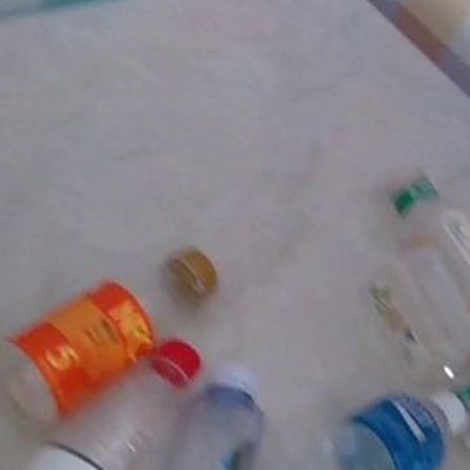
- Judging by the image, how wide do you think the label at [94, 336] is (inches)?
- 2.8 inches
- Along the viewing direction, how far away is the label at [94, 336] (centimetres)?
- 39.8 centimetres
